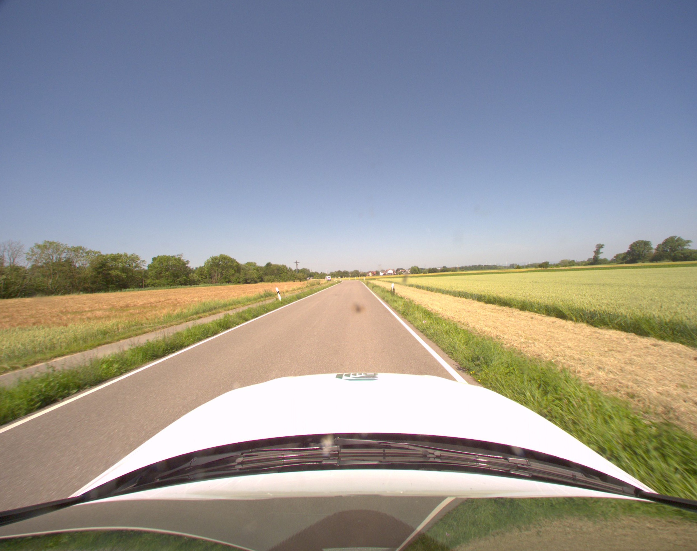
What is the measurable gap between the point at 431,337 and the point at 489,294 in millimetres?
11763

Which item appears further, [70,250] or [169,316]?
[70,250]

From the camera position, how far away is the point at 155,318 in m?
12.5

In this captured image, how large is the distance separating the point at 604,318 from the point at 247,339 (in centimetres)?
1109

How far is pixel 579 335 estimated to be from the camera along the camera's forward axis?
296 inches

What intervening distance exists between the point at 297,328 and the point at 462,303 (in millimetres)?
12464

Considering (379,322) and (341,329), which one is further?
(379,322)

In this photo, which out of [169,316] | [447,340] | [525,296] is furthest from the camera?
[525,296]

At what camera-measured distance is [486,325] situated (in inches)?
354

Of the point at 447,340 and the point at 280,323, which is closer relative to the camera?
the point at 447,340

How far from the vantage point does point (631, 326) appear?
771 centimetres

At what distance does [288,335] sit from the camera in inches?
272

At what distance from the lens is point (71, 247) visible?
7678 centimetres

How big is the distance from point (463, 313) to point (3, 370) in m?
14.1

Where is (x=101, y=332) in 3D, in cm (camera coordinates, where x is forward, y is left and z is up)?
(953, 920, -211)

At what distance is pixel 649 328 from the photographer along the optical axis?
713cm

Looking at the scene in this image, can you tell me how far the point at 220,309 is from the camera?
16275 millimetres

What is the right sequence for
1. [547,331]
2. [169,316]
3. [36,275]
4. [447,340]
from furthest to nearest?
[36,275]
[169,316]
[547,331]
[447,340]

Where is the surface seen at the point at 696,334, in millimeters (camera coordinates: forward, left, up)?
(6209, -8179, -1411)

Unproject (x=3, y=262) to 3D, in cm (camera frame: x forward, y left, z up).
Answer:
(6315, 8474, 276)

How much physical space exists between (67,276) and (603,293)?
117m

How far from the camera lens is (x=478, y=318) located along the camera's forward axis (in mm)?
10287

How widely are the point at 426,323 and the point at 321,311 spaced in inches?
222
